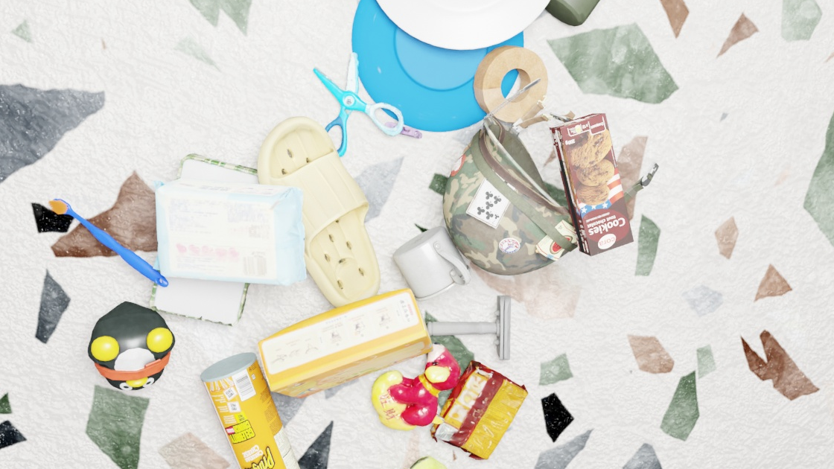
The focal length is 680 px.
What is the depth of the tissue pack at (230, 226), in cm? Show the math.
Opposite edges: (156, 227), (304, 237)
Physical span: about 17.4 cm
Span in pixels = sqrt((304 - 156)^2 + (237 - 227)^2) = 148 px
Distance from the camera = focal length * physical span / span in pixels = 680 * 17.4 / 148 = 79.9 cm
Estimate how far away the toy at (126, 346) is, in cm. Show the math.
Opposite edges: (107, 312), (156, 381)
Physical span: about 10.5 cm
Span in pixels = sqrt((156 - 107)^2 + (381 - 312)^2) = 85 px
Distance from the camera = focal length * physical span / span in pixels = 680 * 10.5 / 85 = 84.0 cm
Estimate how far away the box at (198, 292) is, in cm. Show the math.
Opposite edges: (229, 163), (194, 319)
Physical span: about 20.3 cm
Span in pixels = sqrt((229 - 194)^2 + (319 - 163)^2) = 160 px
Distance from the camera = focal length * physical span / span in pixels = 680 * 20.3 / 160 = 86.3 cm
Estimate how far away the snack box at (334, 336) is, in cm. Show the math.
Opposite edges: (264, 372), (422, 315)
Physical span: about 21.3 cm
Span in pixels = sqrt((422 - 264)^2 + (372 - 315)^2) = 168 px
Distance from the camera = focal length * physical span / span in pixels = 680 * 21.3 / 168 = 86.2 cm
